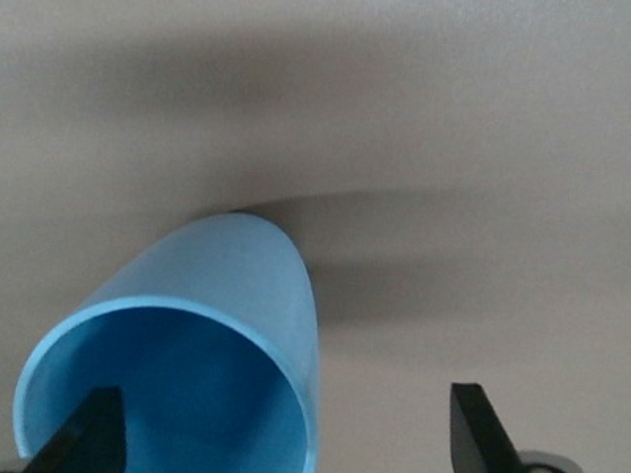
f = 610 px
To center the gripper on the cup, go left or right? Reply in plain English. -> Looks like left.
how far away is the cup from the camera in this shot
Give it in centimetres. A rough figure will do. Reply in plain English. -> Roughly 25 cm from the viewpoint.
